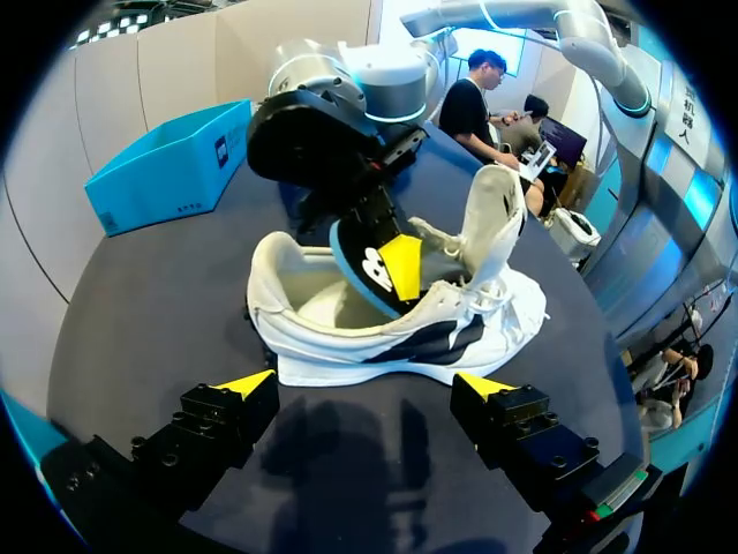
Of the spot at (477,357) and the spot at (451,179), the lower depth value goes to the spot at (477,357).
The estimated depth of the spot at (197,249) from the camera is 28 centimetres.
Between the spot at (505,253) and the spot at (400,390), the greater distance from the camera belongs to the spot at (400,390).
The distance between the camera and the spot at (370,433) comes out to 17 centimetres.
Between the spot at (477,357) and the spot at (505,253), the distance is 10 centimetres.
